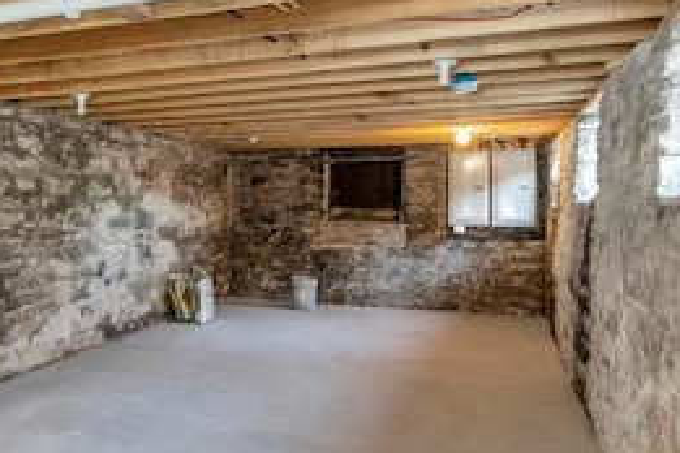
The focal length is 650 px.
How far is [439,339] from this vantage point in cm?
624

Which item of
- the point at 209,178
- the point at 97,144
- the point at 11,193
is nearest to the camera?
the point at 11,193

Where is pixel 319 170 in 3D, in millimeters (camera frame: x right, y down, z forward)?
(-348, -702, 8185)

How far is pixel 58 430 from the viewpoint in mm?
3176

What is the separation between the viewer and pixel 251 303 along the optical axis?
770cm

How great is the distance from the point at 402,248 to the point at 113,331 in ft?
12.4

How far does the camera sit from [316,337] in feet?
19.7

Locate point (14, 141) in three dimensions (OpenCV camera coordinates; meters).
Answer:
(-2.23, -0.58, 4.06)

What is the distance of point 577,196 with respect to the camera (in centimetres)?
528

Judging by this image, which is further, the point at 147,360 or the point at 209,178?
the point at 209,178

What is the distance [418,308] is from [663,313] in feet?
17.9

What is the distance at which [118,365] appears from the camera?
4.52 m

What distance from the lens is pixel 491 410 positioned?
13.7 feet

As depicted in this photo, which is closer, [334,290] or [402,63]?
[402,63]

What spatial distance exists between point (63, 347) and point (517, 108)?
3.80 m

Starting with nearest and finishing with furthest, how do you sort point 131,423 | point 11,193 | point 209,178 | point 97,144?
point 131,423 < point 11,193 < point 97,144 < point 209,178

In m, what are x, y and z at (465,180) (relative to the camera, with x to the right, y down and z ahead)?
(1.27, -0.53, 7.86)

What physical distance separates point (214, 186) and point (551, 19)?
5.43 meters

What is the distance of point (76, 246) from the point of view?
4784mm

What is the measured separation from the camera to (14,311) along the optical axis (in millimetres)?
4077

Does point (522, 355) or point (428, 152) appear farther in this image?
point (428, 152)

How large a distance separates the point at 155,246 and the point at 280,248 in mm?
2340

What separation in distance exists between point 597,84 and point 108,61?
2.89 meters
